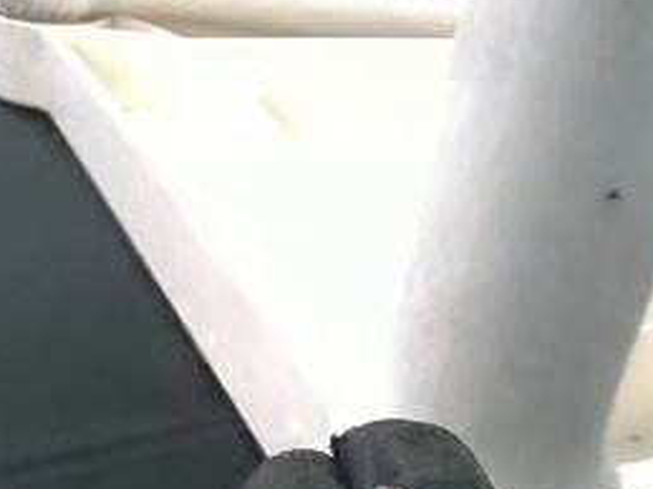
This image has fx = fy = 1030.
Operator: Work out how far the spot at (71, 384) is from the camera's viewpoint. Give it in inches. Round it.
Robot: About 9 in
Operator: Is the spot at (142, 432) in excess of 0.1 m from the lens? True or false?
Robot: True
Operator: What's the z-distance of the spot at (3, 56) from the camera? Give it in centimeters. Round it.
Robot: About 36 cm
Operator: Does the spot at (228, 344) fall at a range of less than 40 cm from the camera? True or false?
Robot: True
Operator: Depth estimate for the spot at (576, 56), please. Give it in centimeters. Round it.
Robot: About 13 cm
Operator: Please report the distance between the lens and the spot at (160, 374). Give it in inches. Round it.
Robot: About 9 in
